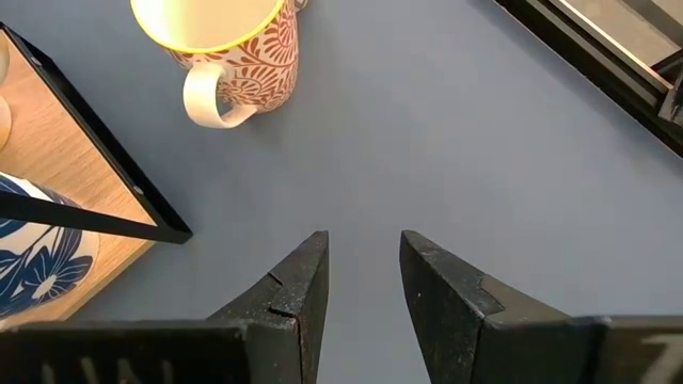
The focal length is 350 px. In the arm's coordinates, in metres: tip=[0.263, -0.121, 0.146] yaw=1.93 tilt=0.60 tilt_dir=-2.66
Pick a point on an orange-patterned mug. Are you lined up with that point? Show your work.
Orange-patterned mug: at (229, 48)
Where the gripper would land if it went straight down: (371, 266)
Gap right in the image ≈ -0.071 m
Gap up in the image ≈ 0.106 m
Image right, in the arm's axes = (cos(yaw), sin(yaw)) = (cos(1.93), sin(1.93)) = (-0.352, 0.936)
Image up, in the arm's axes = (-sin(yaw), cos(yaw)) = (-0.936, -0.352)
Move = gap right · image right + gap up · image up = -0.071 · (-0.352, 0.936) + 0.106 · (-0.936, -0.352) = (-0.074, -0.104) m
Goal = tip + move = (0.263, -0.121) + (-0.074, -0.104) = (0.189, -0.225) m
Distance to move = √((-0.074)² + (-0.104)²) = 0.128 m
Lined up (within 0.02 m)? 0.128 ≥ 0.02, so no
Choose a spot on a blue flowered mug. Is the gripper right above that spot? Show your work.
Blue flowered mug: at (32, 268)
Where the gripper would land if it went straight down: (371, 266)
Gap right in the image ≈ -0.139 m
Gap up in the image ≈ -0.004 m
Image right, in the arm's axes = (cos(yaw), sin(yaw)) = (cos(1.93), sin(1.93)) = (-0.352, 0.936)
Image up, in the arm's axes = (-sin(yaw), cos(yaw)) = (-0.936, -0.352)
Move = gap right · image right + gap up · image up = -0.139 · (-0.352, 0.936) + (-0.004) · (-0.936, -0.352) = (0.053, -0.129) m
Goal = tip + move = (0.263, -0.121) + (0.053, -0.129) = (0.316, -0.250) m
Distance to move = √(0.053² + (-0.129)²) = 0.139 m
Lined up (within 0.02 m)? 0.139 ≥ 0.02, so no
